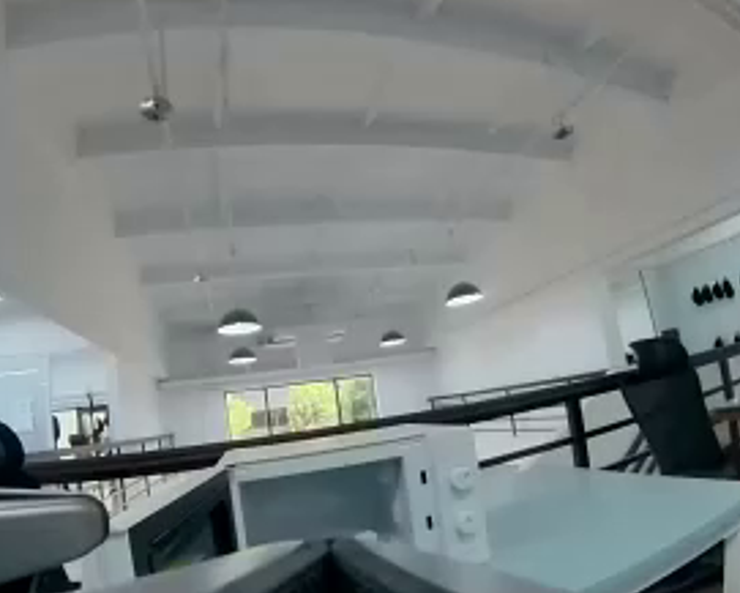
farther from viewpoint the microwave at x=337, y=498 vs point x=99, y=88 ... point x=99, y=88
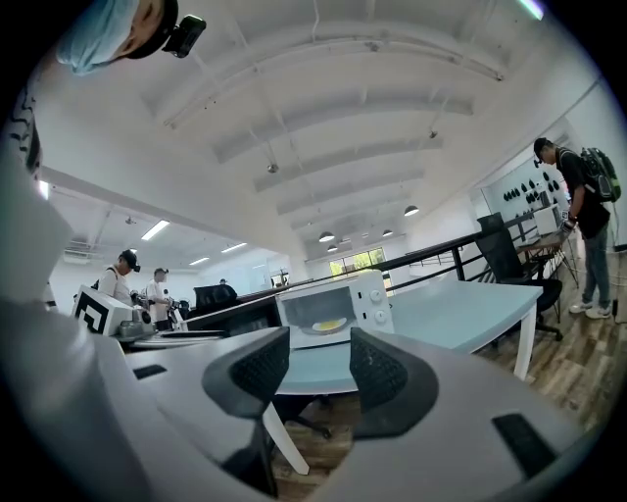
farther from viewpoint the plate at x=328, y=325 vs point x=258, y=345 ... the plate at x=328, y=325
